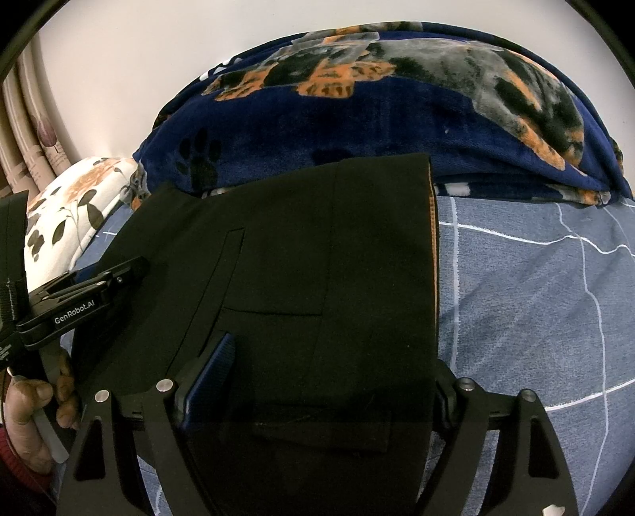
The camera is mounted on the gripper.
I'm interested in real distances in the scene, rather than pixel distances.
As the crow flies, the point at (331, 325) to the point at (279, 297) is 3.1 cm.
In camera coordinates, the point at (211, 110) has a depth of 19.2 cm.
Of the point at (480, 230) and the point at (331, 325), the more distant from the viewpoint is the point at (480, 230).
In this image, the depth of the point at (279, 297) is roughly 11.5 cm.
